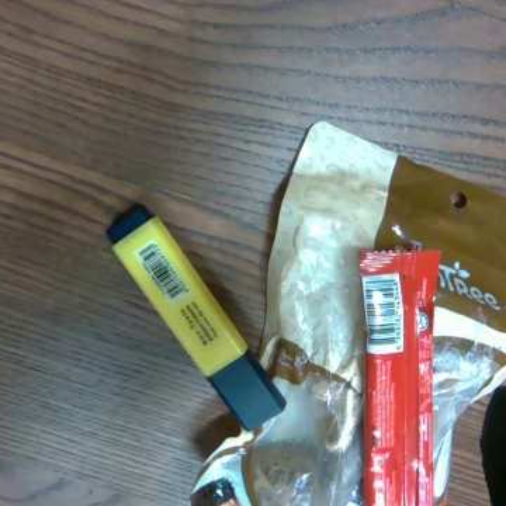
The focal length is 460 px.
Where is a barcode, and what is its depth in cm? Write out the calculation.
Pixel: (384, 304)
Opposite edges: (381, 276), (386, 352)
Size in pixels = √((386 - 381)² + (352 - 276)²) = 76 px
Physical size ≈ 3.2 cm
Depth = focal length · physical size / size in pixels = 460 · 3.2 / 76 = 19.4 cm
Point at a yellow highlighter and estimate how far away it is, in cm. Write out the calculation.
Pixel: (146, 248)
Opposite edges: (123, 216), (269, 418)
Size in pixels = √((269 - 123)² + (418 - 216)²) = 249 px
Physical size ≈ 11.6 cm
Depth = focal length · physical size / size in pixels = 460 · 11.6 / 249 = 21.4 cm
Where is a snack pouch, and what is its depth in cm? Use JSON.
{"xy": [368, 201], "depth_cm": 20.5}
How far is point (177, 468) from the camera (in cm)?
24.6
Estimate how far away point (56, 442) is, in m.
0.241
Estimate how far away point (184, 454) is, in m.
0.244
